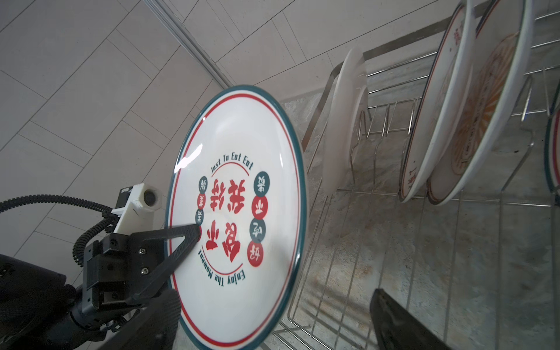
aligned with the lettered plate seen at x=238, y=184 within 4 cm? (yes/no) Answer: Yes.
how far forward must the claw go to be level with the lettered plate seen at x=238, y=184
(in cm) Answer: 9.3 cm.
remaining fingertip advance to the rack seen at x=463, y=259, in cm? Answer: 9.3 cm.
Does aligning the hand with the rack seen at x=463, y=259 involve moving right? (yes/no) Answer: Yes.
